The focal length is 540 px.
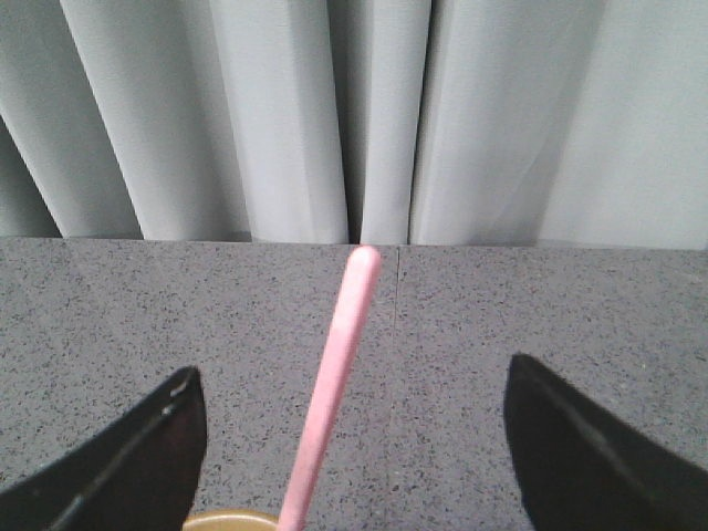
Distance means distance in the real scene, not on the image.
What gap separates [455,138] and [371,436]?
217 mm

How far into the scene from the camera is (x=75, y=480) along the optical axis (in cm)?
7.3

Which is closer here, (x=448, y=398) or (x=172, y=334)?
(x=448, y=398)

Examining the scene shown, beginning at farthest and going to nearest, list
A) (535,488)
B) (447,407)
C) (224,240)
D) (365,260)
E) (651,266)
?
(224,240) → (651,266) → (447,407) → (365,260) → (535,488)

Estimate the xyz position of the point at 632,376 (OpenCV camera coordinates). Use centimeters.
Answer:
(18.2, 8.0, 35.5)

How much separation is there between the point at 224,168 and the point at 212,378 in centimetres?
19.2

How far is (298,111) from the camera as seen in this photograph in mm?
394

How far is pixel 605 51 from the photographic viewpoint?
393 mm

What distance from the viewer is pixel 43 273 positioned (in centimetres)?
46.3

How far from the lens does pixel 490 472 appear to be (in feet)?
1.02

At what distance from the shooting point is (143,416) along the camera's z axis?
0.297ft

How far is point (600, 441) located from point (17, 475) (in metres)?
0.35

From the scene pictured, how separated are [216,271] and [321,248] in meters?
0.09

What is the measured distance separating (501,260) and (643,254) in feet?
0.37

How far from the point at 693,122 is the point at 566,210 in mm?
118

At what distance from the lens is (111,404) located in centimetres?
36.0

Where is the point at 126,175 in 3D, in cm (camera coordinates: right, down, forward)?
(-18.5, -6.4, 45.2)

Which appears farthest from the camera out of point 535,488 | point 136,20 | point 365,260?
point 136,20

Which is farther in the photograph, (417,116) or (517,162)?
(517,162)

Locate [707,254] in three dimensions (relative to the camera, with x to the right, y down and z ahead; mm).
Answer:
(285, 2, 439)

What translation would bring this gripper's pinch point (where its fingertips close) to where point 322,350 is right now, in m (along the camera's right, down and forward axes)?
(-0.023, 0.037, 0.270)

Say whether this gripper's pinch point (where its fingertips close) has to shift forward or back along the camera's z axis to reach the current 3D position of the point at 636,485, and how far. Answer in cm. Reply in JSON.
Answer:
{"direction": "back", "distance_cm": 4.8}

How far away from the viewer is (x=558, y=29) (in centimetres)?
37.3

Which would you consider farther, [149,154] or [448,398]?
[149,154]

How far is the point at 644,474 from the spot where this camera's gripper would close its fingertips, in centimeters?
5.7

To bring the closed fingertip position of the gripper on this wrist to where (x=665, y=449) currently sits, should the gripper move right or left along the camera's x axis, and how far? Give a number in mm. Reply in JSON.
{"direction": "right", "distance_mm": 42}

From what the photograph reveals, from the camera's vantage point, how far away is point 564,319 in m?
0.40
